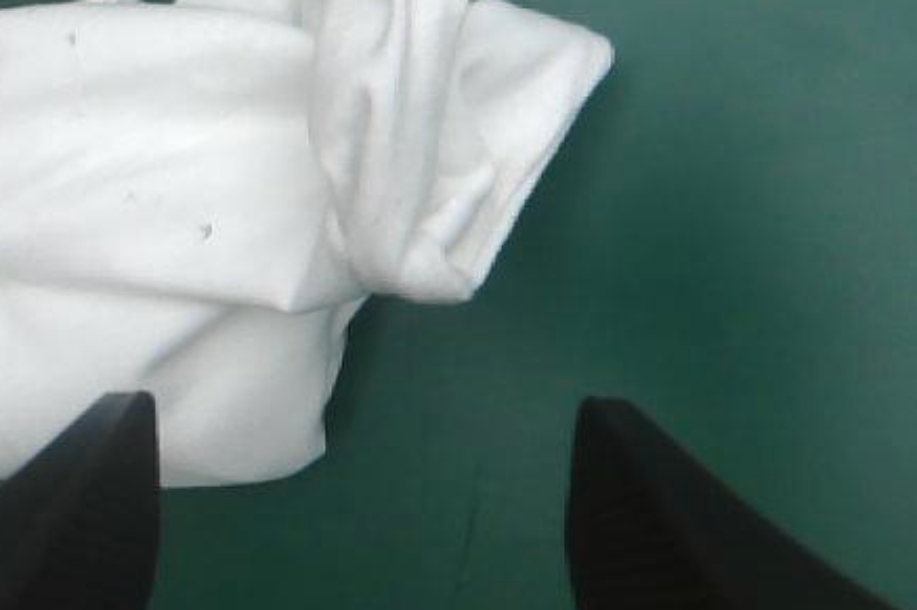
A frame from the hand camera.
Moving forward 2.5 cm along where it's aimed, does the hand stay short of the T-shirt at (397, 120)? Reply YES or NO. YES.
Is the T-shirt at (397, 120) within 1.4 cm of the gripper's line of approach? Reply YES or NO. NO.
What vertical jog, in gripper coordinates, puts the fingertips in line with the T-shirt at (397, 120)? 2.7 cm up.
